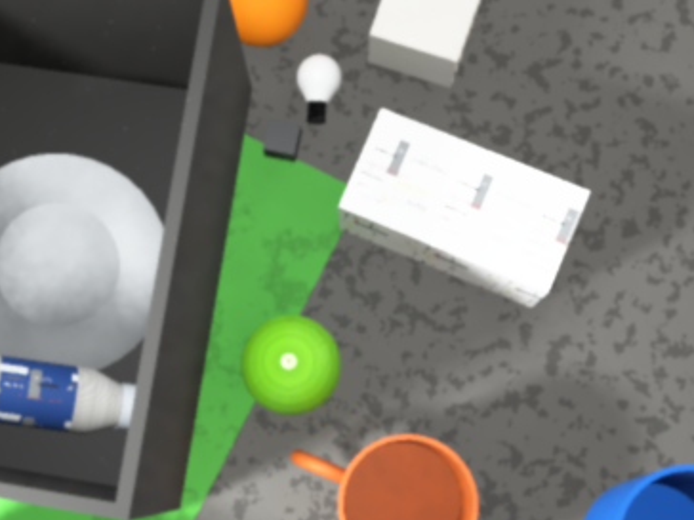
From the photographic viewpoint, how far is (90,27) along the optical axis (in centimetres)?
83.0

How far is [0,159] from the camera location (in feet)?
3.061

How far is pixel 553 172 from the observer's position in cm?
93.6

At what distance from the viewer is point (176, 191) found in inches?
27.85

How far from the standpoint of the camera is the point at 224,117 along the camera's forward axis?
0.816m

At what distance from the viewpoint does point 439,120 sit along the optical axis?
942 millimetres
